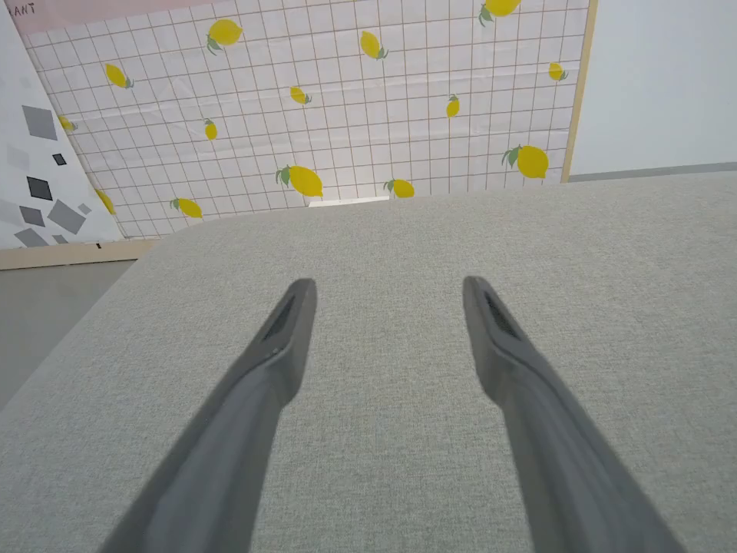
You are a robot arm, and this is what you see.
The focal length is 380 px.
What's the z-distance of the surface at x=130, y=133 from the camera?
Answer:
92.3 centimeters.
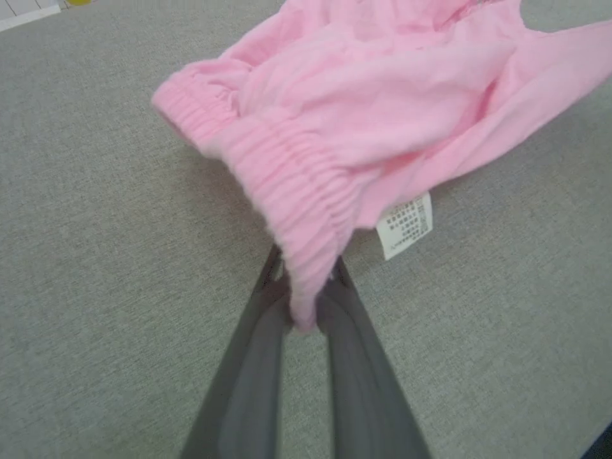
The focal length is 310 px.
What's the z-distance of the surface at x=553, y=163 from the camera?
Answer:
21.8 centimeters.
